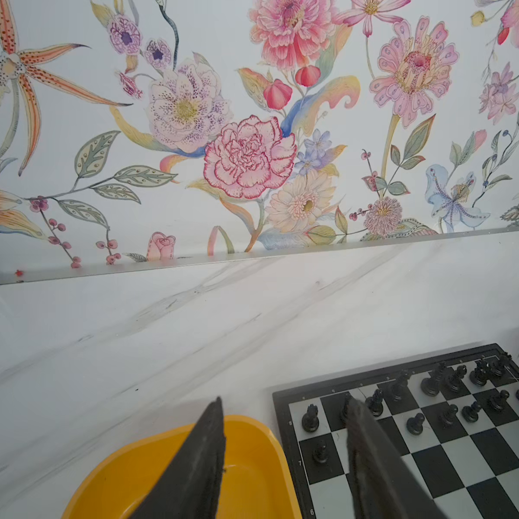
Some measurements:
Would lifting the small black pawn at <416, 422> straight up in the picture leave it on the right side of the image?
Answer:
Yes.
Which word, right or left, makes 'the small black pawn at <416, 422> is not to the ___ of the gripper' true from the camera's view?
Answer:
Left.
